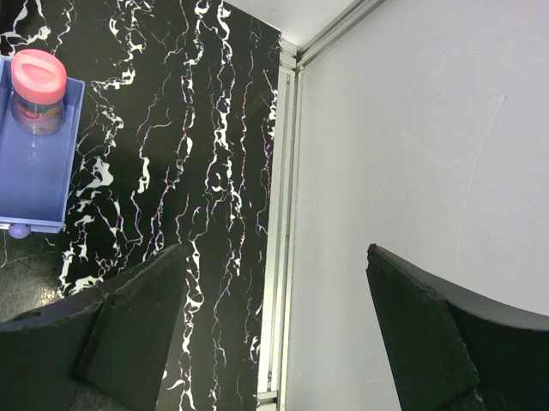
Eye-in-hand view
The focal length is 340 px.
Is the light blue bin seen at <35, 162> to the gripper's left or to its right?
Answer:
Left.
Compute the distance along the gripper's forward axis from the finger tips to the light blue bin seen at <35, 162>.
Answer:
0.218 m.
